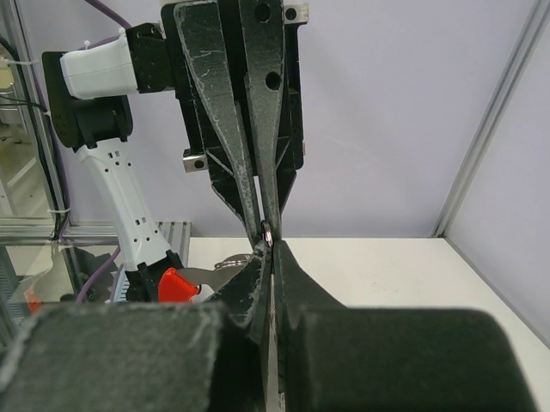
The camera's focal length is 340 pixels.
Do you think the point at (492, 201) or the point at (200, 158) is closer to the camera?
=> point at (200, 158)
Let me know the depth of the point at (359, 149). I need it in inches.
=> 32.5
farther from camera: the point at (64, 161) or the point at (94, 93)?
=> point at (64, 161)
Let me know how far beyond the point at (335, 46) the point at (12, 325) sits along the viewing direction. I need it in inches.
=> 10.6
